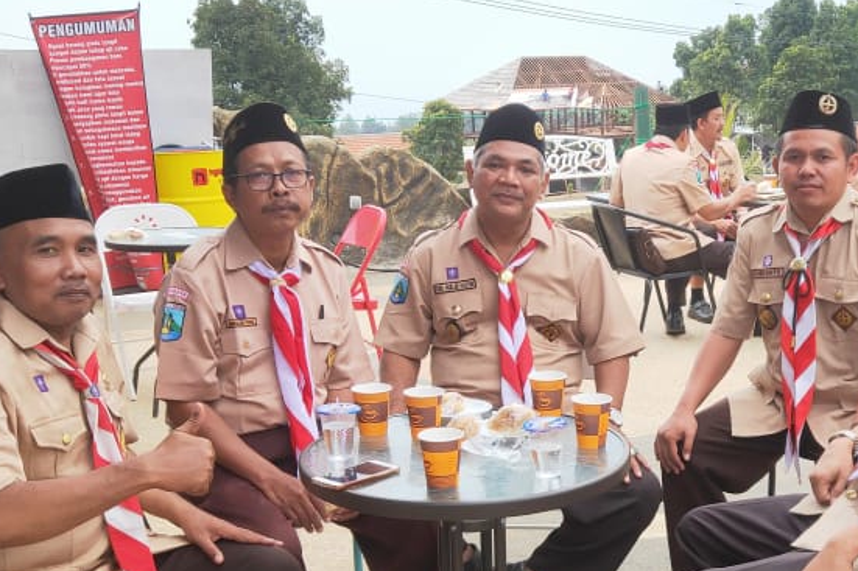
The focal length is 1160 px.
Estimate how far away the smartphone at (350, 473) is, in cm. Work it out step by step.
Edge pixels: (310, 477), (398, 468)
Real size across the view ≈ 20.3 cm
Size in the image = √((398 - 310)² + (477 - 468)²) = 88 px
Depth = focal length · real size / size in the image = 1160 · 20.3 / 88 = 267.6 cm
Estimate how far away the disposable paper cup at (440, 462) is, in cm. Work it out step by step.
Edge pixels: (440, 426), (440, 491)
Real size across the view ≈ 14.0 cm
Size in the image = 491 - 426 = 65 px
Depth = focal length · real size / size in the image = 1160 · 14.0 / 65 = 249.8 cm
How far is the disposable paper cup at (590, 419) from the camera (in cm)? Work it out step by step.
Edge pixels: (588, 392), (594, 452)
Real size across the view ≈ 14.2 cm
Size in the image = √((594 - 588)² + (452 - 392)²) = 60 px
Depth = focal length · real size / size in the image = 1160 · 14.2 / 60 = 274.5 cm
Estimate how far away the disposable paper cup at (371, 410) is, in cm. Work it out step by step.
Edge pixels: (377, 381), (377, 446)
Real size across the view ≈ 15.8 cm
Size in the image = 446 - 381 = 65 px
Depth = focal length · real size / size in the image = 1160 · 15.8 / 65 = 282.0 cm
